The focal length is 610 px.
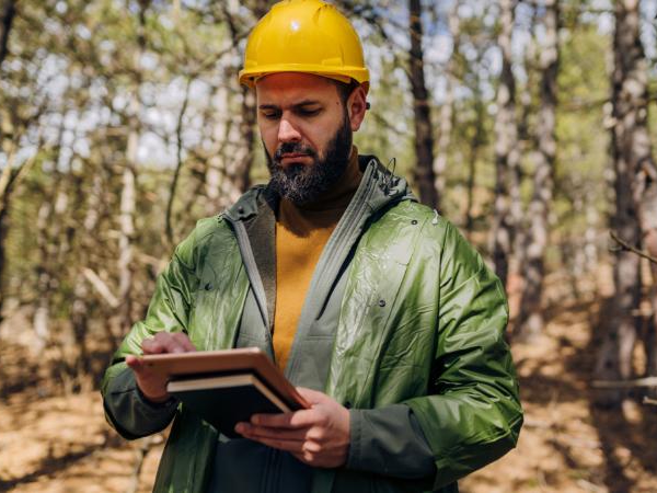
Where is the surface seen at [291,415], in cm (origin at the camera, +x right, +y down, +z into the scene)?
(-8, 40, 144)

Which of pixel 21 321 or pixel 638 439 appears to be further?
pixel 21 321

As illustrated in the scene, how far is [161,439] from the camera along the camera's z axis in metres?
5.24

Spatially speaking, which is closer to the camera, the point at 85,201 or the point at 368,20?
the point at 368,20

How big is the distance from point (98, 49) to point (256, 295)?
1133cm

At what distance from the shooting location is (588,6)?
14.4m

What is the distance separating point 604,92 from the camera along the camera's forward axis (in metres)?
24.6

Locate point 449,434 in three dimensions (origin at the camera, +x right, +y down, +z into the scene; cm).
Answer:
(31, 49, 157)

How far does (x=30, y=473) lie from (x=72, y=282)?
3711mm

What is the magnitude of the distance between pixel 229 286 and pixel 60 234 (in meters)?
10.2

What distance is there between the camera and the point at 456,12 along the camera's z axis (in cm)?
1720

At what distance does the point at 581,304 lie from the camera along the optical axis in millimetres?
16008

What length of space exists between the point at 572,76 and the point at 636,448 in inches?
724

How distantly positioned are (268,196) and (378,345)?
0.71 meters

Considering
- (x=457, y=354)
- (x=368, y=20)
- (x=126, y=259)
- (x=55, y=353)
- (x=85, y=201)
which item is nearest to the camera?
(x=457, y=354)

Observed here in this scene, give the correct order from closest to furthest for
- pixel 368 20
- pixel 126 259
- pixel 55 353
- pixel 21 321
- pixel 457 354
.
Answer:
1. pixel 457 354
2. pixel 368 20
3. pixel 126 259
4. pixel 55 353
5. pixel 21 321

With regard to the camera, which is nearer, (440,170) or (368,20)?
(368,20)

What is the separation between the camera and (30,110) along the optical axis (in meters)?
6.44

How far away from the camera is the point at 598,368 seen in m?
9.52

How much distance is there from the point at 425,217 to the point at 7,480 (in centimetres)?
713

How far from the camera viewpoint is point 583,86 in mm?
22225

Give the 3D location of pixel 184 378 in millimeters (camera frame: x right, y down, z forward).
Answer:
(-331, 305, 1443)

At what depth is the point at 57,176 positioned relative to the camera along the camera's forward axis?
34.1ft
